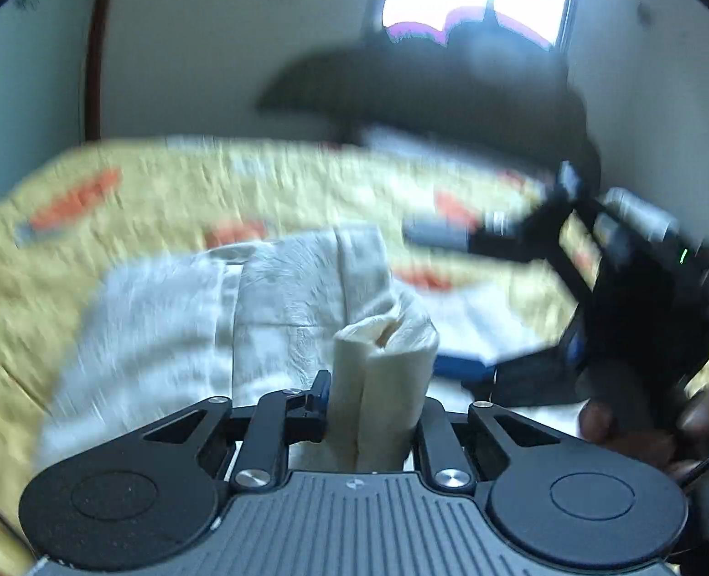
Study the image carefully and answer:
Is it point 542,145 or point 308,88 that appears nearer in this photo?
point 308,88

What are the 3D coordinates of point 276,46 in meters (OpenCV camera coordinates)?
(-0.302, -0.950, 1.063)

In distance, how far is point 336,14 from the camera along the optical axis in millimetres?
1023

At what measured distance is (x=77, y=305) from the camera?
217 mm

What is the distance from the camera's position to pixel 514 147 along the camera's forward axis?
147.2cm

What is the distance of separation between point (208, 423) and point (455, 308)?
276 millimetres

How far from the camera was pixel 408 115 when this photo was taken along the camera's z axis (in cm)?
131.6

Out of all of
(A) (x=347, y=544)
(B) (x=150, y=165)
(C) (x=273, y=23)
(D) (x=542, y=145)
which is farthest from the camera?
(D) (x=542, y=145)

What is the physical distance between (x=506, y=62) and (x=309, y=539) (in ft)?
5.72

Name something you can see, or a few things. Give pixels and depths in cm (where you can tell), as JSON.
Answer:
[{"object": "yellow bedspread", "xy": [144, 186], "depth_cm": 41.8}, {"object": "bright window", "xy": [472, 12]}, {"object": "white textured towel", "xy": [285, 294]}]

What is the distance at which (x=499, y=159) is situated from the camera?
57.07 inches

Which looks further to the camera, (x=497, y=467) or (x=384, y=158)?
(x=384, y=158)

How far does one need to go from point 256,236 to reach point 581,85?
2009 millimetres

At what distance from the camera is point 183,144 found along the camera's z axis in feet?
2.01

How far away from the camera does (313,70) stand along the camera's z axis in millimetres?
1152

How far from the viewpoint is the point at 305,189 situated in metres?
0.50

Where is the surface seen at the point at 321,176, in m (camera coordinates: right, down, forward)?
(-0.057, -0.192, 0.563)

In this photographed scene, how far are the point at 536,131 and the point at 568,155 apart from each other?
29.1cm
